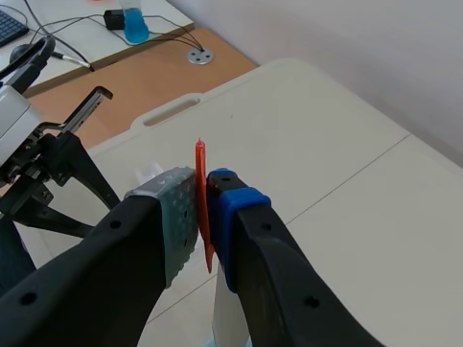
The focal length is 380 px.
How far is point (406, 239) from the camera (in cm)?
47.8
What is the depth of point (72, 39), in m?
1.087
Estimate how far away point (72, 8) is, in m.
1.191
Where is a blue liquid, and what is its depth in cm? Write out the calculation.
Location: (135, 29)
Endpoints: (132, 9), (138, 43)
Apparent span = √((138 - 132)² + (43 - 9)²) = 35 px
Actual span ≈ 9.2 cm
Distance from the camera = focal length · actual span / apparent span = 380 · 9.2 / 35 = 99.9 cm
